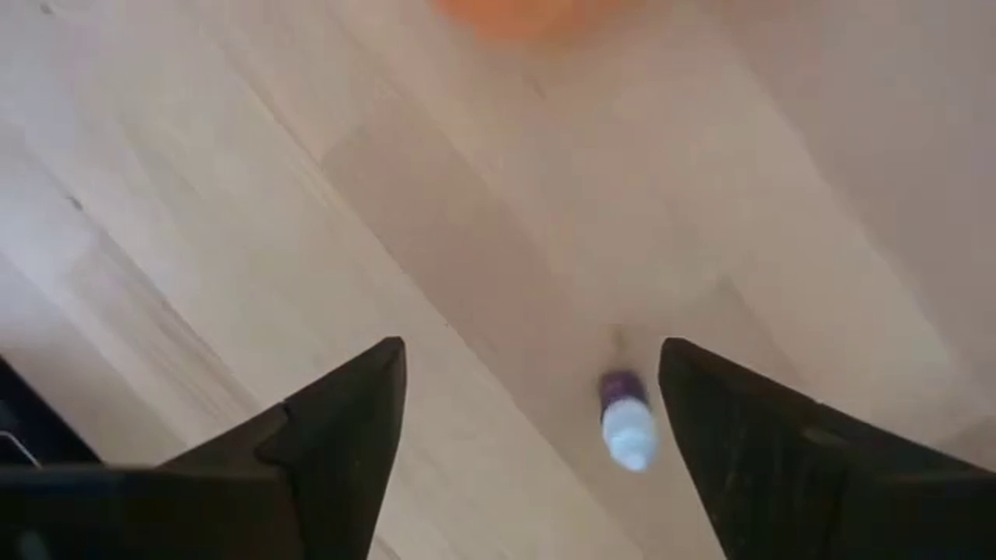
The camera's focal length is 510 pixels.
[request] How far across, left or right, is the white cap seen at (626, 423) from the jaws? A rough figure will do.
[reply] Right by 3 cm
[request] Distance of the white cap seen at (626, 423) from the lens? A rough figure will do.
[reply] About 17 cm
